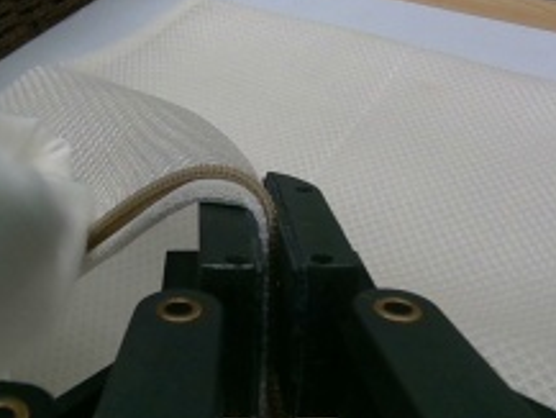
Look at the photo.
Going straight from point (180,339) to the mat at (485,147) covers 9.0 inches.
Point (137,316) sits 2.7 inches from the camera.
The range from the camera to the mat at (485,147) is 10.4 inches.
The z-distance from the camera to point (331,267) is 3.1 inches.
Weighing point (290,70) against point (129,298) for camera distance, the nearer is point (129,298).
In camera coordinates, point (395,360) has a depth of 2.5 inches.
